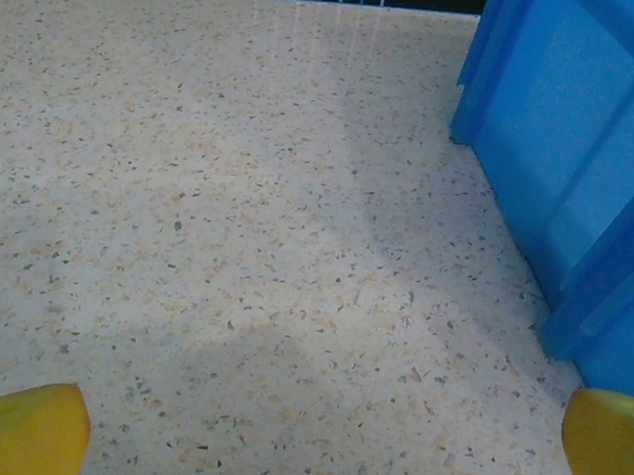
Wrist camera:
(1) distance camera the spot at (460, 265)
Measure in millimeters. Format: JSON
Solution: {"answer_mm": 221}
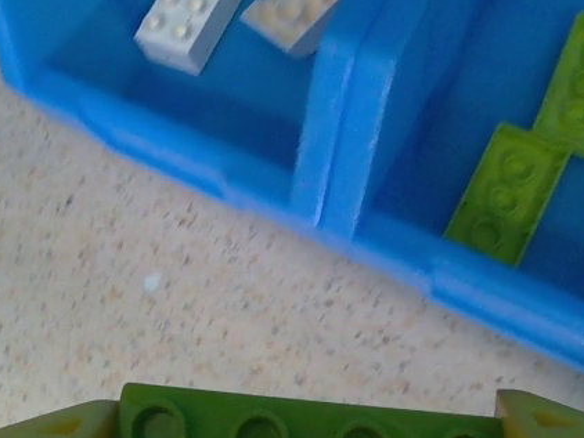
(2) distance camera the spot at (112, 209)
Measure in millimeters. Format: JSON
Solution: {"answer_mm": 267}
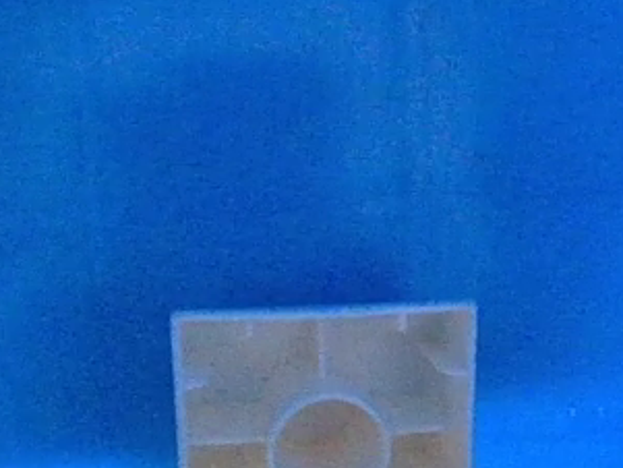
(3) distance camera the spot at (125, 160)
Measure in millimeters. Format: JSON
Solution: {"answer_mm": 101}
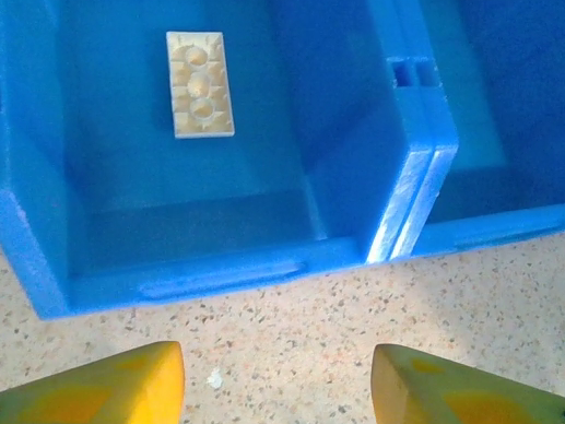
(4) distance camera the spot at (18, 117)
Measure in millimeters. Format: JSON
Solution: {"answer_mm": 134}
